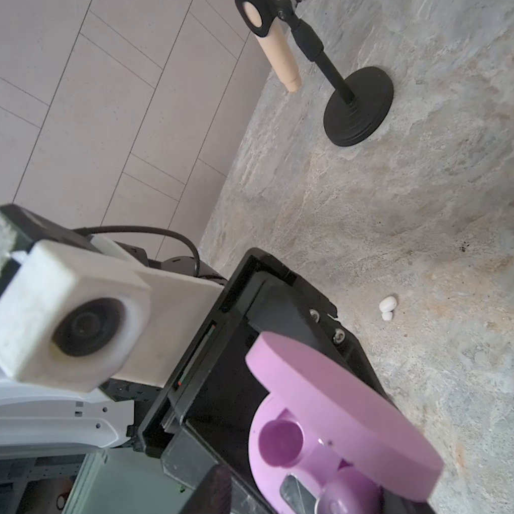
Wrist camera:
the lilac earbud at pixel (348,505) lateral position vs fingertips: 1.0 cm right
